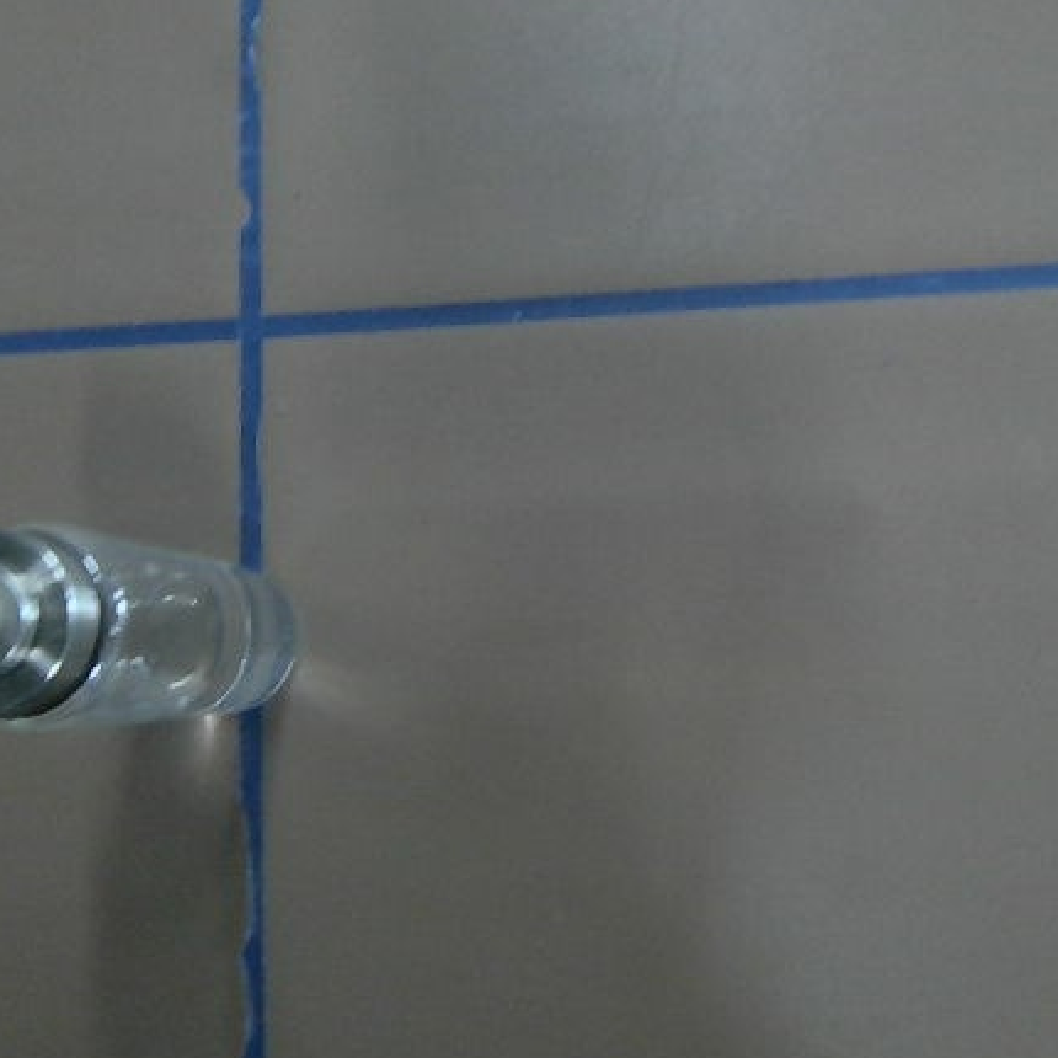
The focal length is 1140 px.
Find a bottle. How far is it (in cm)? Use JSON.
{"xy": [30, 626], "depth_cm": 29.8}
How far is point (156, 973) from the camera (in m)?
0.45
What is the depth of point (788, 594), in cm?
45.1
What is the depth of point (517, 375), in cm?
47.0
